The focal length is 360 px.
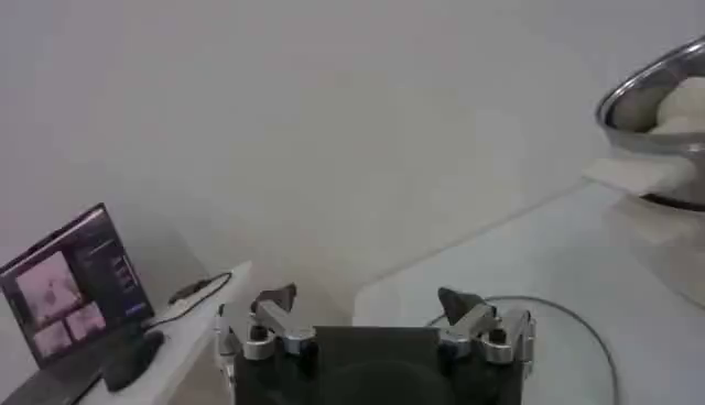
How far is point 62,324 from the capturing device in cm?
79.8

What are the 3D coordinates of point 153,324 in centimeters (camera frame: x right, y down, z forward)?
(-36.4, 22.5, 66.9)

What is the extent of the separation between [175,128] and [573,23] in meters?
0.758

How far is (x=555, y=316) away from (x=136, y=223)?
2.819ft

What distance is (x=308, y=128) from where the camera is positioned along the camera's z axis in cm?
71.6

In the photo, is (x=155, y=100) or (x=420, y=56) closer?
(x=420, y=56)

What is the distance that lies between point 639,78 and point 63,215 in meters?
1.121

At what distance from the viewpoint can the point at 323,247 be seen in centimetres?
81.3

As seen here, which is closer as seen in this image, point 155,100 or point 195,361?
point 195,361

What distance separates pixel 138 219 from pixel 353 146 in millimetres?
532

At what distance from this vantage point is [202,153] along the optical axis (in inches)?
29.89

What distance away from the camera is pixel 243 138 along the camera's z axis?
0.737 metres

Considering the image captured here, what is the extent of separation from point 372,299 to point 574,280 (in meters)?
0.388

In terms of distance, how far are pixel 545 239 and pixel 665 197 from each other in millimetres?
317

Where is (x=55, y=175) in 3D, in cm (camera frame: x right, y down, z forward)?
(-66.9, -6.2, 81.9)

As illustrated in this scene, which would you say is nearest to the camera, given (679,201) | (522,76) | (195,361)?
(679,201)

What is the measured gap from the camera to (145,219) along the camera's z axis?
0.836m

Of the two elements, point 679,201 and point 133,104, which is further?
point 133,104

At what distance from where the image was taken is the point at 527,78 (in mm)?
640

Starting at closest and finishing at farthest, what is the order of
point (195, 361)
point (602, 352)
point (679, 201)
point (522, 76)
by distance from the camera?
point (679, 201)
point (602, 352)
point (195, 361)
point (522, 76)

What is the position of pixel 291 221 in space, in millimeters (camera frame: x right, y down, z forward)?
(-129, 42, 797)

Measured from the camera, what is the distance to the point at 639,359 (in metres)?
0.376

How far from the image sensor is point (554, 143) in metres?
0.676
